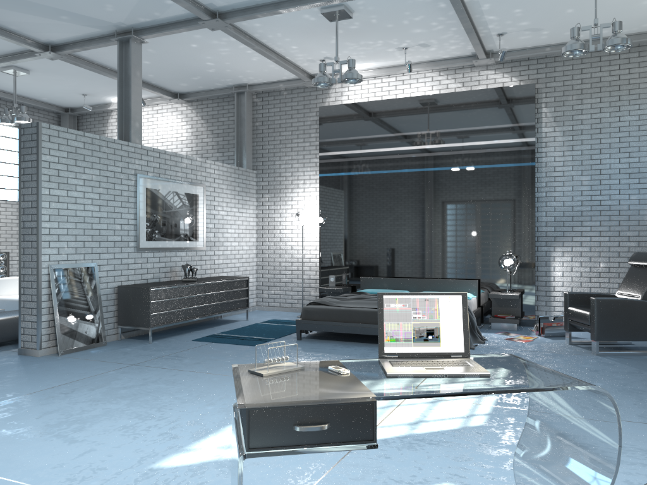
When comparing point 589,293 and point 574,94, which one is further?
point 574,94

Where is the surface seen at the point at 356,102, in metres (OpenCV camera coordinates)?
(0.53, -2.28, 9.14)

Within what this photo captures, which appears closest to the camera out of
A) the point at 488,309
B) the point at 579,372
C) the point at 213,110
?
the point at 579,372

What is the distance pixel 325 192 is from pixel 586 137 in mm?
4014

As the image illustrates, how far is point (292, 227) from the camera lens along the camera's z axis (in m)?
9.78

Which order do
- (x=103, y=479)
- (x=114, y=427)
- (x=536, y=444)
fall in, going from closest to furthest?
(x=536, y=444) < (x=103, y=479) < (x=114, y=427)

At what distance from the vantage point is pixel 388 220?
8.92m

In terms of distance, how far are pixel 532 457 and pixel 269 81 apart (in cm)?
835

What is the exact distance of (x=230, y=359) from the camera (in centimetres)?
585

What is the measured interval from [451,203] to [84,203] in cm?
513

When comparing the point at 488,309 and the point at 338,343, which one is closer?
the point at 338,343

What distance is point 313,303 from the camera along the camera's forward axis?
23.4ft

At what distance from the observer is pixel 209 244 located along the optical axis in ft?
28.7

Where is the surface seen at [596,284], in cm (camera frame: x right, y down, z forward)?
(382, 59, 784)

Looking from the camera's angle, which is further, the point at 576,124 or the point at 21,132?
the point at 576,124

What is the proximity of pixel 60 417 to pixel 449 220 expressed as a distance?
6.15m

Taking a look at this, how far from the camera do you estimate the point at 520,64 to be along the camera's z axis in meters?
8.25

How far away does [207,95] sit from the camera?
10.3 metres

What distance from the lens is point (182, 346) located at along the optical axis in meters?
6.56

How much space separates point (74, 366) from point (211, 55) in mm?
4979

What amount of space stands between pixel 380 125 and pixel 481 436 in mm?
6279

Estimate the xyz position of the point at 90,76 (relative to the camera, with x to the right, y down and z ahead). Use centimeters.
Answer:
(-389, -278, 937)

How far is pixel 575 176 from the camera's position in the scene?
26.1 feet
